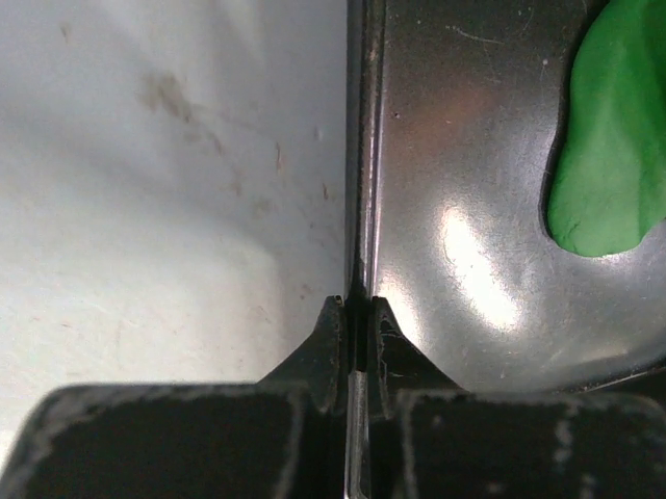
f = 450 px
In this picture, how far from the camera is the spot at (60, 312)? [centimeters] 14.7
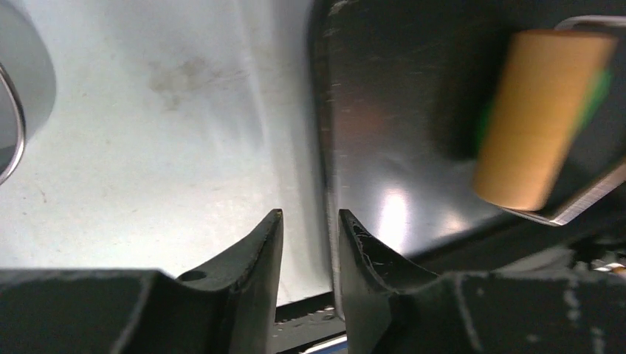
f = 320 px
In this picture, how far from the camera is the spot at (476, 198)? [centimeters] 24.5
